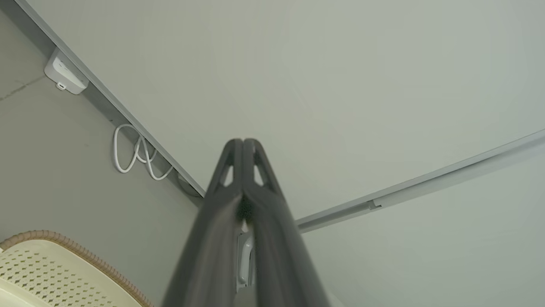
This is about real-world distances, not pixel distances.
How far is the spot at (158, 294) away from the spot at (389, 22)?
79.1 centimeters
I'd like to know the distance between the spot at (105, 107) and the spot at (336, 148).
63.2 centimeters
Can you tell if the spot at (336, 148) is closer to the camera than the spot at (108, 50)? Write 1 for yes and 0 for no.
0
